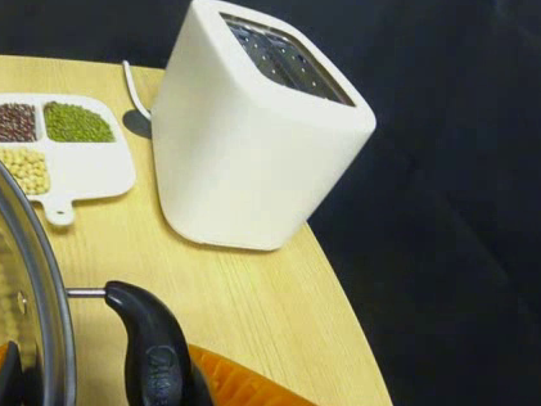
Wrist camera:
How far is the point at (228, 391) from me, looking through this camera? [cm] Round it. Reply in plain English.
=> About 11 cm.
How far is the point at (231, 46) from me, looking through this camera? [cm] Round it. Reply in plain English.
=> About 28 cm.
How far is the white toaster at (253, 127) from me, looking through this camera? [cm] Round it. Reply in plain English.
=> About 26 cm.
How far is the point at (75, 28) from me, looking through this camera? [cm] Round it. Reply in plain English.
=> About 49 cm.
How far is the point at (161, 240) from me, looking through this camera? [cm] Round it. Reply in plain English.
=> About 31 cm.
